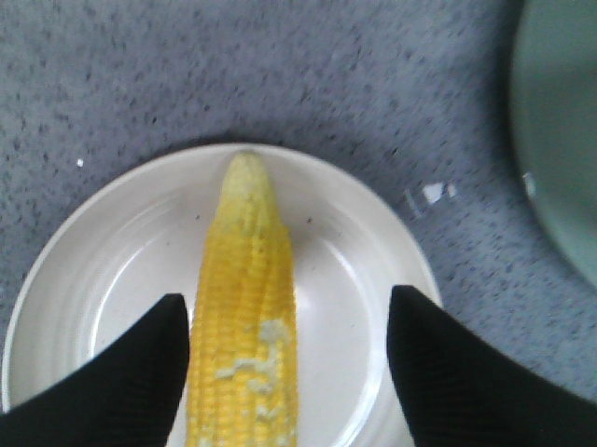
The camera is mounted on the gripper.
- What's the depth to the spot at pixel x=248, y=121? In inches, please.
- 8.9 inches
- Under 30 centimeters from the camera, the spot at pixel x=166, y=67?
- yes
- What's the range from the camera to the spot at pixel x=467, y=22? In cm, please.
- 24.1 centimeters
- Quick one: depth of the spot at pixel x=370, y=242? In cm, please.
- 22.3 centimeters
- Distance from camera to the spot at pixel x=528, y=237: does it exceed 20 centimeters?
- yes
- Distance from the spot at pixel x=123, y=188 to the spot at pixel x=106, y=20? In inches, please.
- 3.2 inches
